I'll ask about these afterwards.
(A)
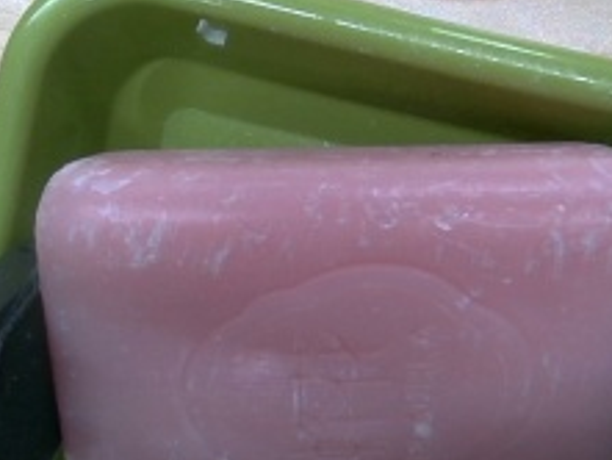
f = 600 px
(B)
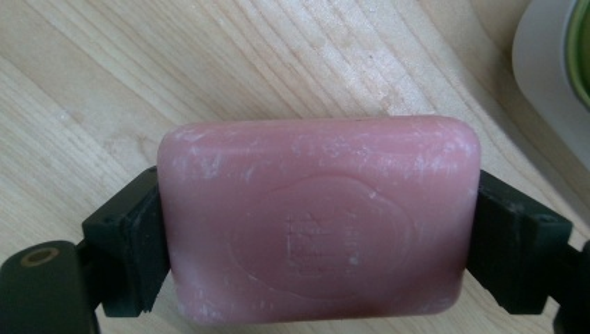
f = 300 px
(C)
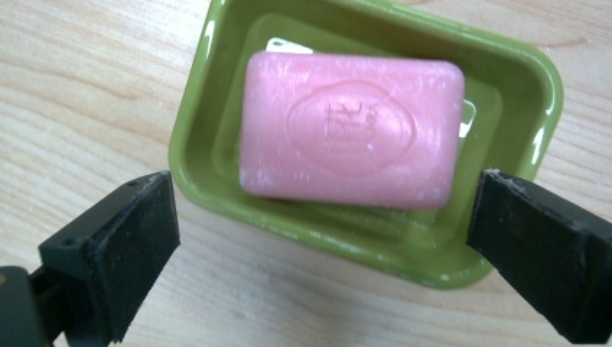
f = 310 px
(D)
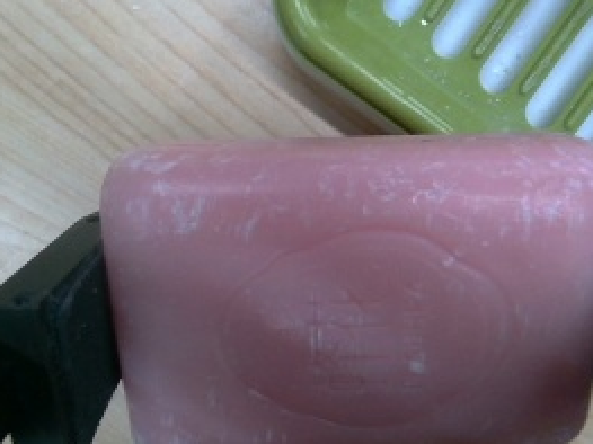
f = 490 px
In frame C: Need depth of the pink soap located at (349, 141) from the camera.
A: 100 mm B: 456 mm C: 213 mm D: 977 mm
A

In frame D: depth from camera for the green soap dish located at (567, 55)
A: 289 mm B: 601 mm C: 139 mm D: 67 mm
C

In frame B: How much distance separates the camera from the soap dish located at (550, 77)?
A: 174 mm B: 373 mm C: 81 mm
C

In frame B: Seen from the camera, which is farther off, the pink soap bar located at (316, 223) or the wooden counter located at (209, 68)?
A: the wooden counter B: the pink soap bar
A

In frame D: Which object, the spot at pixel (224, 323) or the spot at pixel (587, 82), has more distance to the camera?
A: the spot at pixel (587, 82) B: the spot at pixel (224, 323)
A

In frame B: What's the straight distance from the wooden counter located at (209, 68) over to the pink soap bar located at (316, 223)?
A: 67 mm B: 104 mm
A

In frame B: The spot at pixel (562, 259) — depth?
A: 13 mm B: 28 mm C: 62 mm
C

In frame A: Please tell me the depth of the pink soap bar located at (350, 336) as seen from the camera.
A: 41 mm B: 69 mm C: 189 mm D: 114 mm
B

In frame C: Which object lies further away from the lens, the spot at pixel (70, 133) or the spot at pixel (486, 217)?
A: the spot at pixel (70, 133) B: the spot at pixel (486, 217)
A

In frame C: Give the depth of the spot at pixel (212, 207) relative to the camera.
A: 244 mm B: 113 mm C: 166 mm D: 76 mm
B

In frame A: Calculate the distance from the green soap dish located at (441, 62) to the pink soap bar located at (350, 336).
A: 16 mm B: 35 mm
B

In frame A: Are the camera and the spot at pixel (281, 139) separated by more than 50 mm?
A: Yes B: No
A

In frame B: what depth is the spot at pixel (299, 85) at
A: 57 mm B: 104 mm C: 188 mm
B

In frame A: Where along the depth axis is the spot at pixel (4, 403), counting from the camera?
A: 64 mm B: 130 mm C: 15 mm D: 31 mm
A

